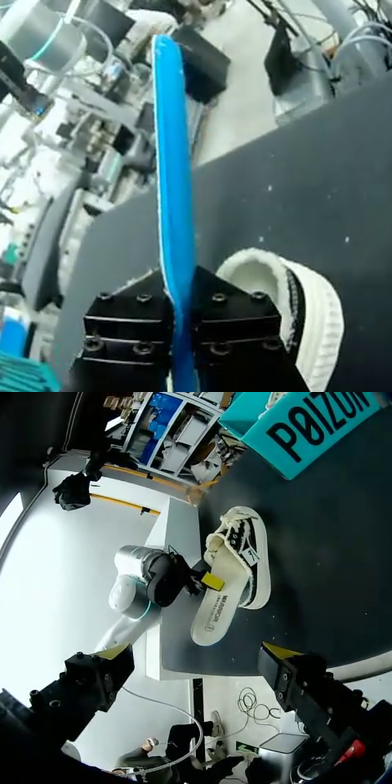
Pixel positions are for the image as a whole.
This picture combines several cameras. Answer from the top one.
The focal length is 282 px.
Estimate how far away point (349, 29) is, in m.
0.713
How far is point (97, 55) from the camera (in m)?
2.093
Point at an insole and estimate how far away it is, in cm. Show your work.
Location: (173, 162)
Endpoints: (159, 248), (194, 247)
Span in the image = sqrt((194 - 159)**2 + (248 - 247)**2) = 35 px
Physical span ~ 1.1 cm
Depth = focal length * physical span / span in the image = 282 * 1.1 / 35 = 8.9 cm
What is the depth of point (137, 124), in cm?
192.7
